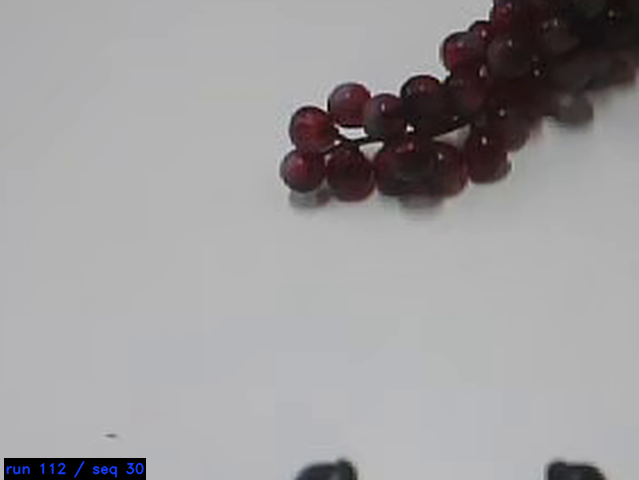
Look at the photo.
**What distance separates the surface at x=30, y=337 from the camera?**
about 42.1 centimetres

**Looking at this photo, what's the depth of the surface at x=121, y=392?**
about 39.8 centimetres

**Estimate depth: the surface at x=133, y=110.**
about 48.7 centimetres

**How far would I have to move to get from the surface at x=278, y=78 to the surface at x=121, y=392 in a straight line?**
about 15.8 centimetres

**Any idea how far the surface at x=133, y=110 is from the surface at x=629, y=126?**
about 20.8 centimetres

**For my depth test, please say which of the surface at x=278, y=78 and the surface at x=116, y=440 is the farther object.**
the surface at x=278, y=78

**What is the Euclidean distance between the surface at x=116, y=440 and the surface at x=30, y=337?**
about 6.0 centimetres

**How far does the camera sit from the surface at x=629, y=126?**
about 43.5 centimetres

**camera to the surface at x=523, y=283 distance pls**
about 39.7 centimetres

